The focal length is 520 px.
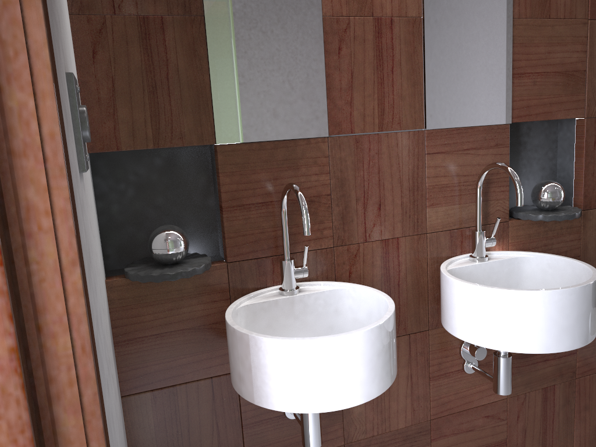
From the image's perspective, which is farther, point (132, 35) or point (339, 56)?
point (339, 56)

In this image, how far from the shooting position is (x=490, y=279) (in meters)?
1.61

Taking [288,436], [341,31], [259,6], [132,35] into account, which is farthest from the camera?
[288,436]

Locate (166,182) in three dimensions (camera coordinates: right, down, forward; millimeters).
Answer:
(-363, -113, 1427)

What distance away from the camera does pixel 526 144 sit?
183 cm

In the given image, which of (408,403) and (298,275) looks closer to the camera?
(298,275)

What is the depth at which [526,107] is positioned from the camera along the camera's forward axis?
1.66m

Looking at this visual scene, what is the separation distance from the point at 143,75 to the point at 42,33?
681 mm

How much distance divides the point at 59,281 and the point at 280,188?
0.84 meters

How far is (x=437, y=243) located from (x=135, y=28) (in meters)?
1.06

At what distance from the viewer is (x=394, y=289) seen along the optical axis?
159cm

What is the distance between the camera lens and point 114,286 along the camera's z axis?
51.5 inches

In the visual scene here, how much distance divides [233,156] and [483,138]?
0.80 meters

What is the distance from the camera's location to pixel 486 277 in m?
1.61

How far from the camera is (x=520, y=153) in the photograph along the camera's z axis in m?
1.82

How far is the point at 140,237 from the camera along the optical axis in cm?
142

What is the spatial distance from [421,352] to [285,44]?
3.39 feet

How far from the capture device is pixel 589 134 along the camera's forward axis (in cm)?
177

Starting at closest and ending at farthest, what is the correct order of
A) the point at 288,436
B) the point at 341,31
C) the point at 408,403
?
the point at 341,31
the point at 288,436
the point at 408,403

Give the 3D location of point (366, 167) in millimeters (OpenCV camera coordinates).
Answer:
(200, -161, 1499)

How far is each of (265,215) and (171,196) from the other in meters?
0.27

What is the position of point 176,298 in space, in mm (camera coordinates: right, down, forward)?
(-321, 200, 1367)

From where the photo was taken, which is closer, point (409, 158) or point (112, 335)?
point (112, 335)
